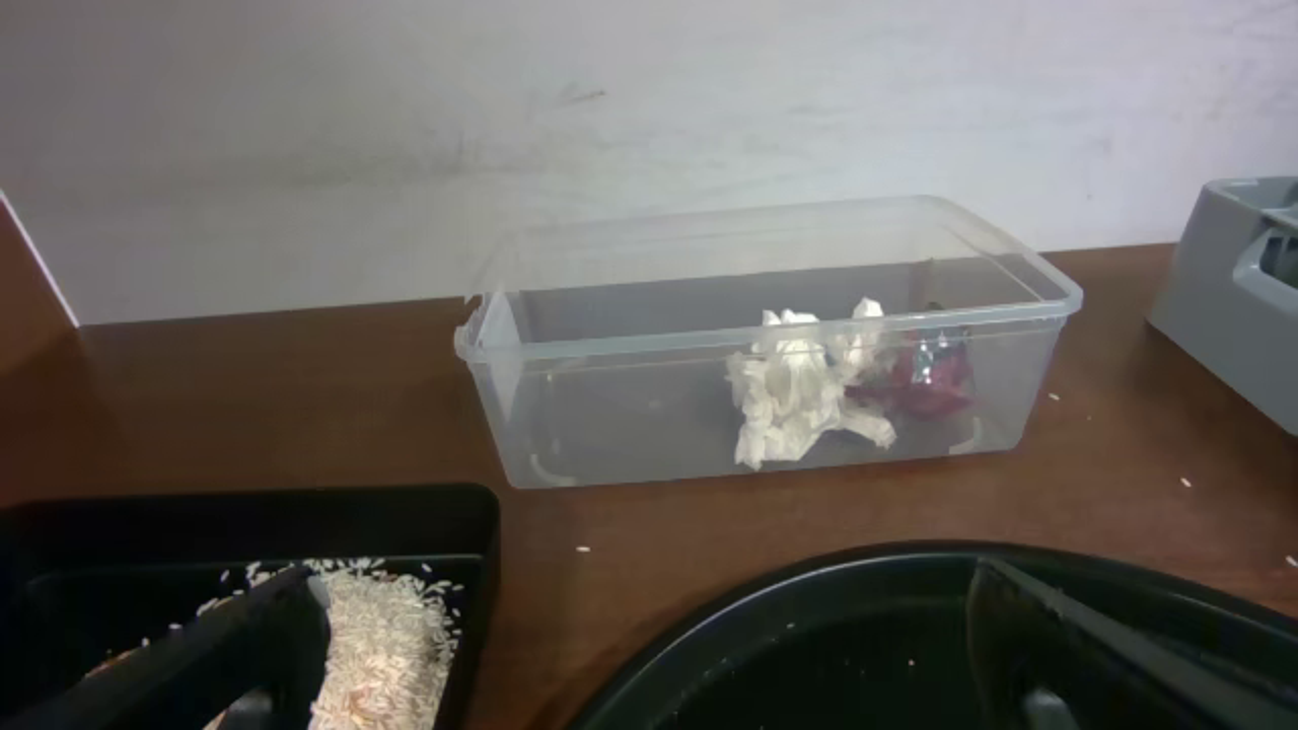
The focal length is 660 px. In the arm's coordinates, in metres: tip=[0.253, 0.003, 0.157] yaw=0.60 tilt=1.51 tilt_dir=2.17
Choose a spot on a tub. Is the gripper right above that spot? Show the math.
Tub: at (609, 386)
Spot straight below the gripper: below the image
Error right in the image ≈ -0.025 m
Error up in the image ≈ 0.210 m
Image right, in the arm's axes = (cos(yaw), sin(yaw)) = (cos(0.60), sin(0.60)) = (0.825, 0.565)
Image up, in the arm's axes = (-sin(yaw), cos(yaw)) = (-0.565, 0.825)
Move = error right × image right + error up × image up = -0.025 × (0.825, 0.565) + 0.210 × (-0.565, 0.825) = (-0.139, 0.159) m
Target = tip + move = (0.253, 0.003) + (-0.139, 0.159) = (0.114, 0.162) m
Length of the move = √((-0.139)² + 0.159²) = 0.211 m
Lined up (within 0.02 m)? 0.211 ≥ 0.02, so no
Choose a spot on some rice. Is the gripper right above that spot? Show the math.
Rice: at (386, 629)
Spot straight below the gripper: below the image
Error right in the image ≈ -0.123 m
Error up in the image ≈ 0.123 m
Image right, in the arm's axes = (cos(yaw), sin(yaw)) = (cos(0.60), sin(0.60)) = (0.825, 0.565)
Image up, in the arm's axes = (-sin(yaw), cos(yaw)) = (-0.565, 0.825)
Move = error right × image right + error up × image up = -0.123 × (0.825, 0.565) + 0.123 × (-0.565, 0.825) = (-0.171, 0.032) m
Target = tip + move = (0.253, 0.003) + (-0.171, 0.032) = (0.082, 0.035) m
Length of the move = √((-0.171)² + 0.032²) = 0.174 m
Lined up (within 0.02 m)? 0.174 ≥ 0.02, so no
